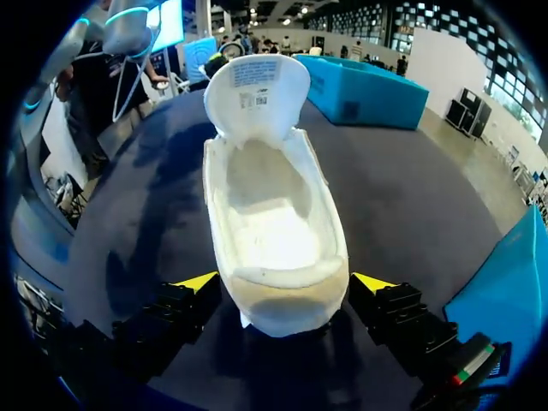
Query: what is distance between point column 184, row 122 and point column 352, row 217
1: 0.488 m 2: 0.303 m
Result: 1
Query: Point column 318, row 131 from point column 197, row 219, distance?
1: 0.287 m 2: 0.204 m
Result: 1
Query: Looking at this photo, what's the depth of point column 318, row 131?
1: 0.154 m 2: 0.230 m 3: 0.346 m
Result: 3
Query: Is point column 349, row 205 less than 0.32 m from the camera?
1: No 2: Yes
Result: 2
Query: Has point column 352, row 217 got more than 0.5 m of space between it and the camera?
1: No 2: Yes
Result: 1
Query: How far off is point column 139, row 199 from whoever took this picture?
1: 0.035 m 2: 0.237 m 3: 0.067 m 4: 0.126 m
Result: 2
